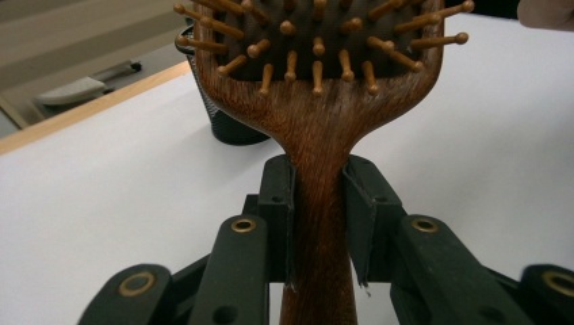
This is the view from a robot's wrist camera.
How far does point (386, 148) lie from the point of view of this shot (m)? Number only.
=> 0.261
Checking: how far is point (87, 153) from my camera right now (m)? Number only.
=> 0.312
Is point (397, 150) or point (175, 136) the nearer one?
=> point (397, 150)
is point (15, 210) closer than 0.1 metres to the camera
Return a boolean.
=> false
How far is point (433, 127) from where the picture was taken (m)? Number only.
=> 0.273
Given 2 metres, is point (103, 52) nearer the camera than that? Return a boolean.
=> true
